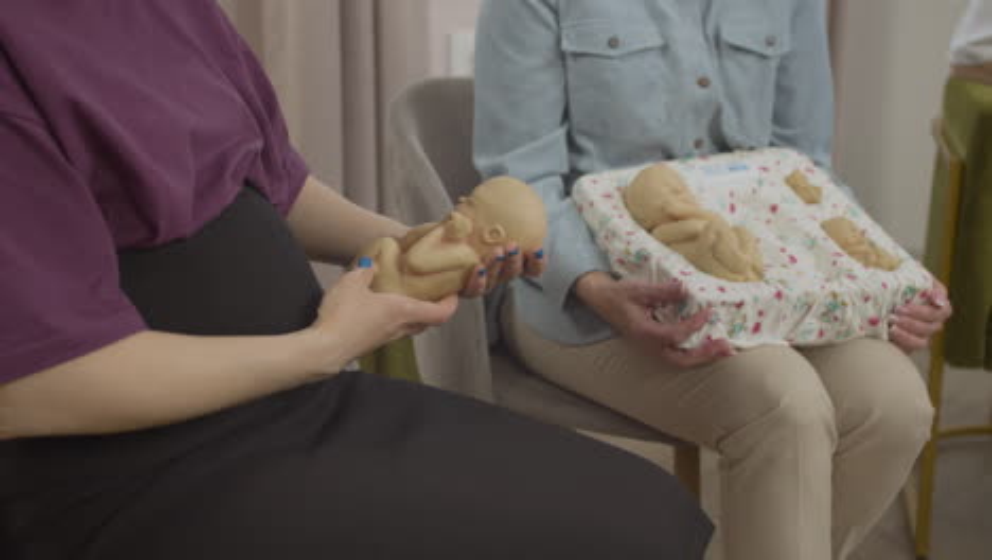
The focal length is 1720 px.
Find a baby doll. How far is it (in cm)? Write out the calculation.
Position in the image: (461, 240)
Edge pixels: (374, 285), (539, 200)
Size in the image = √((539 - 374)² + (285 - 200)²) = 186 px
Actual size ≈ 15.4 cm
Distance = focal length · actual size / size in the image = 1720 · 15.4 / 186 = 142.4 cm
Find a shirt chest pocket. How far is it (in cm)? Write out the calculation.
Position in the image: (753, 71)
Edge pixels: (751, 141), (753, 15)
Size in the image = √((753 - 751)² + (141 - 15)²) = 126 px
Actual size ≈ 13.6 cm
Distance = focal length · actual size / size in the image = 1720 · 13.6 / 126 = 185.7 cm
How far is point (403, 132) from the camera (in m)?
1.779
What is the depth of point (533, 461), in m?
1.379
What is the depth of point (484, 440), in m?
1.396
